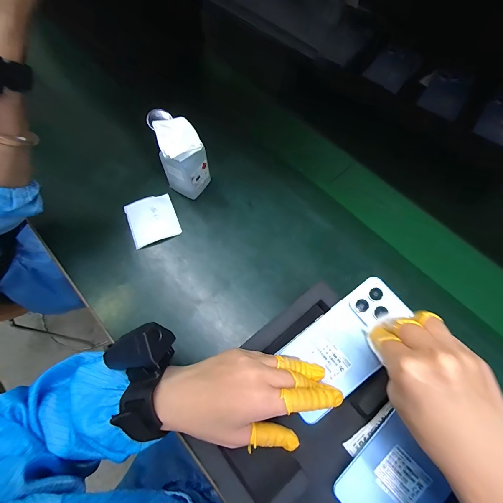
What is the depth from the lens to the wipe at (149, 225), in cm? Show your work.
Edges: (129, 227), (175, 211)
Actual span across the view ≈ 7.8 cm
Apparent span = √((175 - 129)² + (227 - 211)²) = 49 px
Focal length ≈ 280 px
Depth = focal length × actual span / apparent span = 280 × 7.8 / 49 = 44.6 cm
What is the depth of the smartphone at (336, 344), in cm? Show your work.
Edges: (287, 355), (378, 278)
Actual span across the view ≈ 13.1 cm
Apparent span = √((378 - 287)² + (355 - 278)²) = 119 px
Depth = focal length × actual span / apparent span = 280 × 13.1 / 119 = 30.8 cm
